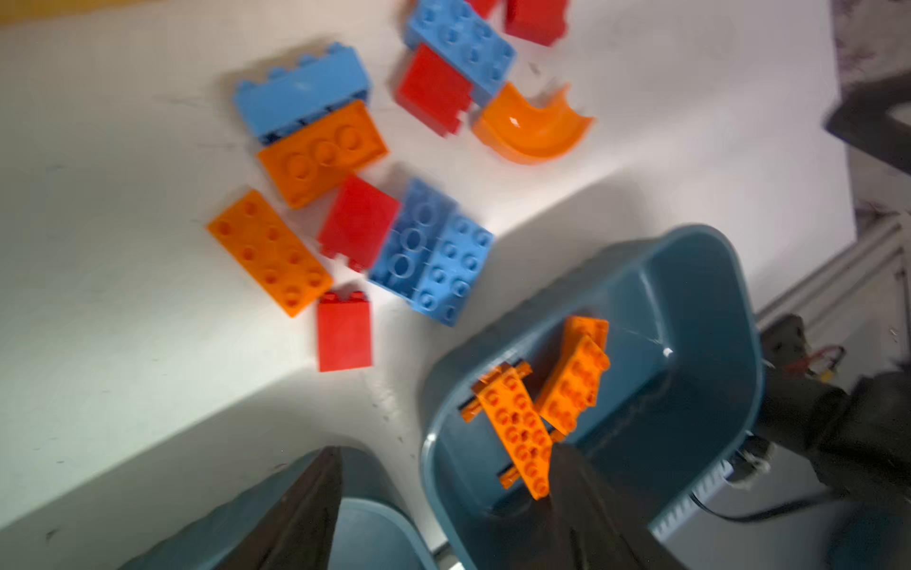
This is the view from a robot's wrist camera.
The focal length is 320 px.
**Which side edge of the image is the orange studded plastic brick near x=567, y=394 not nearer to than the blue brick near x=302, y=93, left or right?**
Left.

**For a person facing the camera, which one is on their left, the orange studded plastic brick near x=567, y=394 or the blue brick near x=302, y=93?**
The orange studded plastic brick.

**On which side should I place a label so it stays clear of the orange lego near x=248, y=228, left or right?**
Right.

